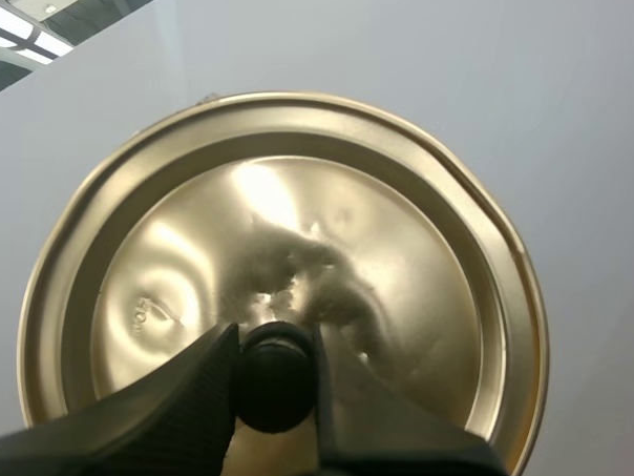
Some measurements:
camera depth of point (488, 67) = 42.4 cm
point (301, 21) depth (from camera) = 43.2 cm
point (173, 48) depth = 43.2 cm
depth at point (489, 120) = 42.2 cm
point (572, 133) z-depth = 42.1 cm
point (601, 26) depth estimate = 42.2 cm
